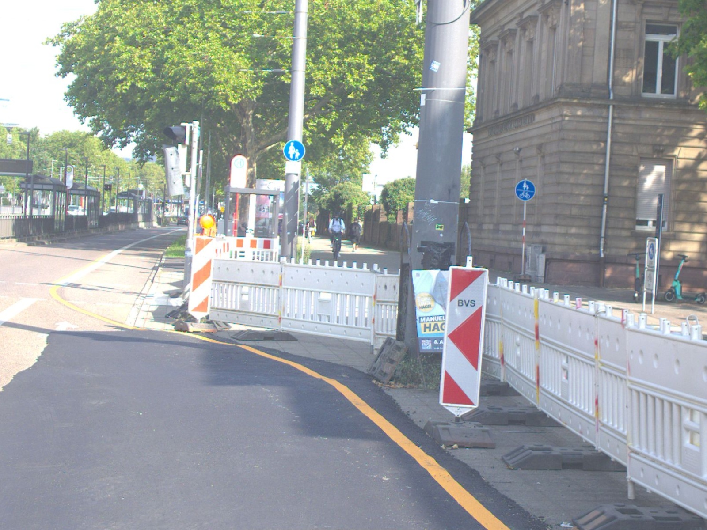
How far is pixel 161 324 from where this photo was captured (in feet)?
71.0

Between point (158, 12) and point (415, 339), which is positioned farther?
point (158, 12)

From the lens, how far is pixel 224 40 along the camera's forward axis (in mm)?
55275

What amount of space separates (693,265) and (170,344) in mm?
23799

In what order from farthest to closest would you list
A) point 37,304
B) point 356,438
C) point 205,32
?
point 205,32 → point 37,304 → point 356,438

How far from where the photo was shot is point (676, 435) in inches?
331

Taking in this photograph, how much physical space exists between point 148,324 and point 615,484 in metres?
12.5

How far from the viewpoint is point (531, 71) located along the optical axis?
168 feet

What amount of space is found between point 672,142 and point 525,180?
14.3 feet

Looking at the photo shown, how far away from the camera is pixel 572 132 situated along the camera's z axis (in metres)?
43.9

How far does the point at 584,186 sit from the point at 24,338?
27.7 m

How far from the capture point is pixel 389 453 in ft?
32.9

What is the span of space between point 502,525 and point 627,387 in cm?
215

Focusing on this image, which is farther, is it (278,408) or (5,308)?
(5,308)

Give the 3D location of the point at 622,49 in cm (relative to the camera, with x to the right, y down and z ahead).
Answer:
(772, -615, 4358)

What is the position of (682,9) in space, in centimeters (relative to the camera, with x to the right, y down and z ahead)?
(946, -731, 4365)

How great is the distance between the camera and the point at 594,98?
4351 cm

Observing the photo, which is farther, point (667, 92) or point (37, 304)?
point (667, 92)

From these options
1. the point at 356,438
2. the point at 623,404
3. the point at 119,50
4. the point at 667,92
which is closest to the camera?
the point at 623,404

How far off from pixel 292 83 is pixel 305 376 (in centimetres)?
5413

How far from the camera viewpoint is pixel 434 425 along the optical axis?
12.0 meters

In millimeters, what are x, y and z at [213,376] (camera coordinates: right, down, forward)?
(-1298, 1026, 14036)

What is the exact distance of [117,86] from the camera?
5945cm
